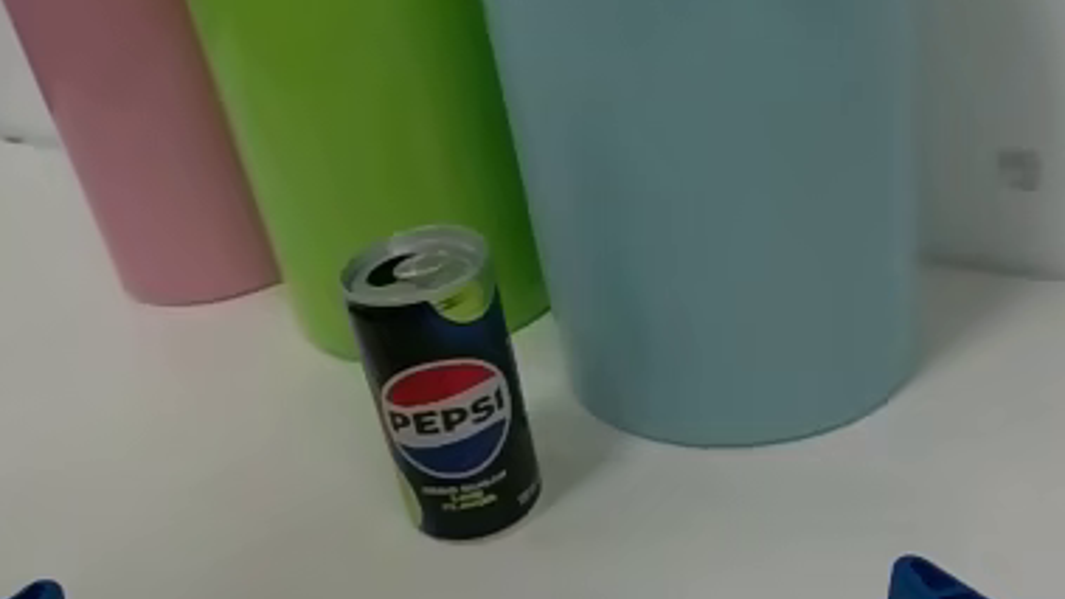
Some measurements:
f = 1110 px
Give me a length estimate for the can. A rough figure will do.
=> Approximately 11 cm
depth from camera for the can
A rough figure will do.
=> Approximately 36 cm
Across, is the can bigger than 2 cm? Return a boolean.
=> True
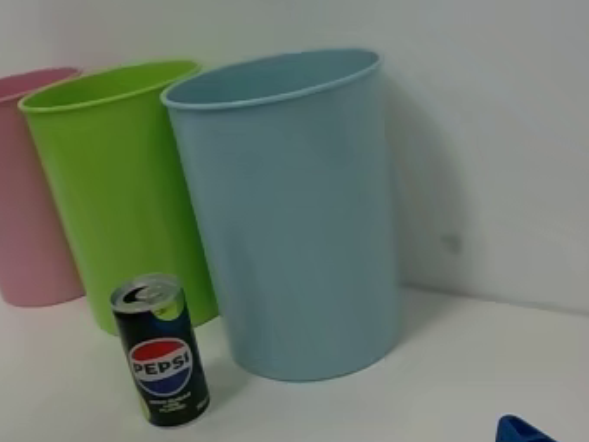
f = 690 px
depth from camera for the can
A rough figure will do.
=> Approximately 47 cm
